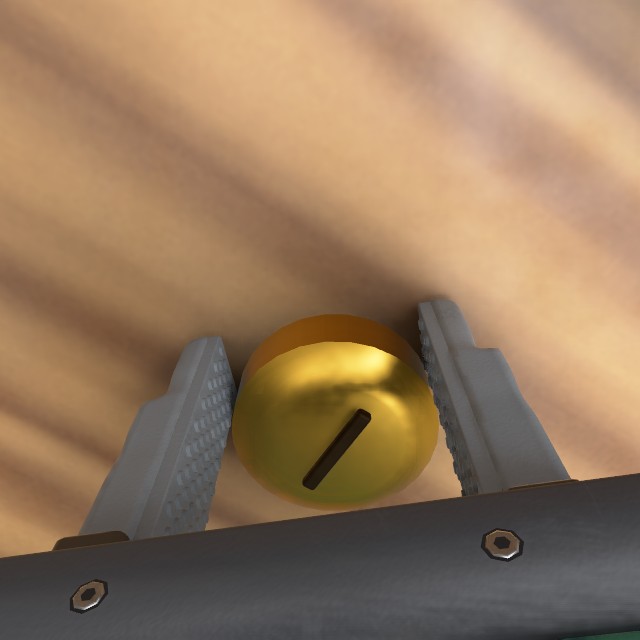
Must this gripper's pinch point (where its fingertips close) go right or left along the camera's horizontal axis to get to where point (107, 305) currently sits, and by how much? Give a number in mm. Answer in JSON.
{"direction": "left", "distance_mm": 59}

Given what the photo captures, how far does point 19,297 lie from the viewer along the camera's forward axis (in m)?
0.158

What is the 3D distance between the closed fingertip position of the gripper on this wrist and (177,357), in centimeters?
4.2

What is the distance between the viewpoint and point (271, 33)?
130 millimetres

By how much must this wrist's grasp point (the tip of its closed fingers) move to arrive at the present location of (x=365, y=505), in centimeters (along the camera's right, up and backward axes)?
(1.2, -4.4, -0.2)

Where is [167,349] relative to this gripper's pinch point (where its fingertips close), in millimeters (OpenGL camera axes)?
(-44, 0, -1)

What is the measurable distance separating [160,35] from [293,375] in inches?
3.30

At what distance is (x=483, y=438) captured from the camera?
104 mm

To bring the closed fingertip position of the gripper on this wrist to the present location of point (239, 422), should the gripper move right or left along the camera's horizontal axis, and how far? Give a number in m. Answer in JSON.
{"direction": "left", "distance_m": 0.022}

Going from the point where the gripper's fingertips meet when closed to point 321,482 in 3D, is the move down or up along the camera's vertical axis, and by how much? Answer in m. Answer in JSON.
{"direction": "down", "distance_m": 0.036}

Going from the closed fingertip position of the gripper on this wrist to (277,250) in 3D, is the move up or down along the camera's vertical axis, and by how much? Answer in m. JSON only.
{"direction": "up", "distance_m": 0.026}

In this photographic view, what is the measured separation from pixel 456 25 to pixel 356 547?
112mm

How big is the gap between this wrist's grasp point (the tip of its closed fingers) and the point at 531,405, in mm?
64

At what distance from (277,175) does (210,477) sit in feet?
0.242

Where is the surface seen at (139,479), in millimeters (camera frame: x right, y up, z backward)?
(-34, -30, -110)

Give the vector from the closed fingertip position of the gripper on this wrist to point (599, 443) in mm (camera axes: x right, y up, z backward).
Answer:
(84, -29, -14)

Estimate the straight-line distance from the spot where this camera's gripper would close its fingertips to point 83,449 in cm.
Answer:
8.2

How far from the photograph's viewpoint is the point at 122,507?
0.104 meters

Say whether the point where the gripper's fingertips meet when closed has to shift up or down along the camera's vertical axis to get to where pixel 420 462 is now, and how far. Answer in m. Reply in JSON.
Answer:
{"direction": "down", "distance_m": 0.030}

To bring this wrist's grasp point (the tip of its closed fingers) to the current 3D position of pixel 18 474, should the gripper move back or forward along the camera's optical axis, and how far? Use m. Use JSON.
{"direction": "forward", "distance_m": 0.021}
